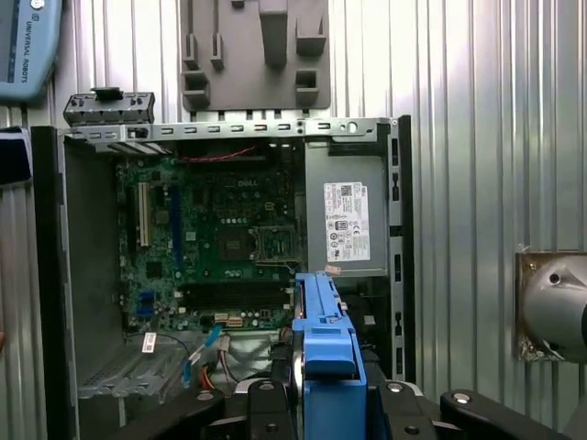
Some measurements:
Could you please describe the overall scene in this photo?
An open desktop computer case lies on a ridged metal surface, with its insides in view. A gripper with a blue part reaches in from the bottom edge. A dark grey moulded piece sits above the case, and a rounded metal object is at the right.
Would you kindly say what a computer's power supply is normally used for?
Powering the computer's components
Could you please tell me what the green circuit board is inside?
An open computer case
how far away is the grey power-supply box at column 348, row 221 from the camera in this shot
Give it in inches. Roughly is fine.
14
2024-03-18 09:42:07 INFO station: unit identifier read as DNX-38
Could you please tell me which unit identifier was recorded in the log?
DNX-38
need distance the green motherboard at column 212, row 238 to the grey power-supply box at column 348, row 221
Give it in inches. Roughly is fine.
9
